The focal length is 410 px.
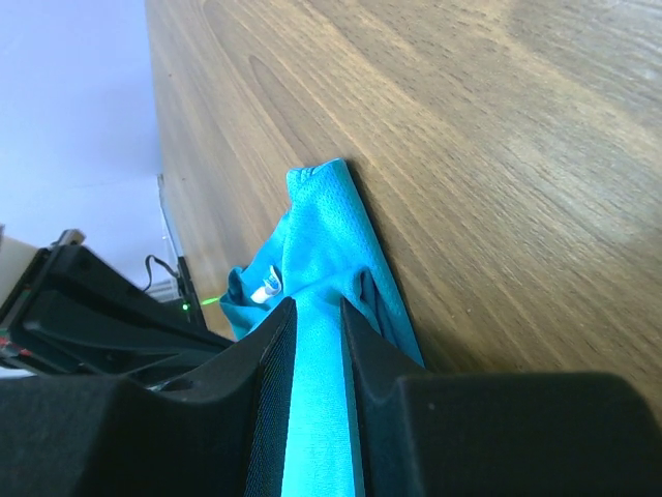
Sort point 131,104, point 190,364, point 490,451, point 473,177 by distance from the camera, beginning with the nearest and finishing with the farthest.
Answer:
1. point 490,451
2. point 473,177
3. point 190,364
4. point 131,104

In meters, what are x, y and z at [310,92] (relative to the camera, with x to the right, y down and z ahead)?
(-0.008, -0.057, 0.147)

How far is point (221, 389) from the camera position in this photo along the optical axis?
69mm

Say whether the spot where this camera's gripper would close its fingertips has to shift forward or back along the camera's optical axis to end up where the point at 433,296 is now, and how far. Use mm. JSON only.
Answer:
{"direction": "back", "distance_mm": 39}

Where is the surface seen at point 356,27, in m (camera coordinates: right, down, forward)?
(0.007, -0.063, 0.115)

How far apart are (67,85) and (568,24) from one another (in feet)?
2.262

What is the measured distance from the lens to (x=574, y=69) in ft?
0.216

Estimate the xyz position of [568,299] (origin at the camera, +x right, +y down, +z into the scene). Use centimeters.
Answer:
(4.3, 0.9, 7.5)

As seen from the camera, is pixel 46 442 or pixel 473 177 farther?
pixel 473 177

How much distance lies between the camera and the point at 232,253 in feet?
1.052

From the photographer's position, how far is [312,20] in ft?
0.447

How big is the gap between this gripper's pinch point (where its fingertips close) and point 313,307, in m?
0.011

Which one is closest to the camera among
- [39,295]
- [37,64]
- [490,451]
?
[490,451]

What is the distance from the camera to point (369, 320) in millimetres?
124

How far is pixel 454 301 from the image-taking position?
0.102m

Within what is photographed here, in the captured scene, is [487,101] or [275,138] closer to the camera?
[487,101]

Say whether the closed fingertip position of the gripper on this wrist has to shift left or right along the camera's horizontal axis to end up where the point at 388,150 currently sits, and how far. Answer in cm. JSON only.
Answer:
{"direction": "right", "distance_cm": 2.1}

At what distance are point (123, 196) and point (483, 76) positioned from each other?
80.0cm

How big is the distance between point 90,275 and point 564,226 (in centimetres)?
24.3

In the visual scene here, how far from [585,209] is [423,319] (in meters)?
0.057

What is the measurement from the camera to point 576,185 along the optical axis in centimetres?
6.9

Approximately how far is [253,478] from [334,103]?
0.357 feet

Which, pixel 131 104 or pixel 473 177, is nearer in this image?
pixel 473 177

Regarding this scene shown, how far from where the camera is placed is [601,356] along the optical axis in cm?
7.2

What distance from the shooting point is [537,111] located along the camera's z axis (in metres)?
0.073

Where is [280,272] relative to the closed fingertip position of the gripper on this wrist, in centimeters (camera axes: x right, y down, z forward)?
(-2.1, -0.8, 5.9)

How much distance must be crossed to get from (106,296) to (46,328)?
0.035 m
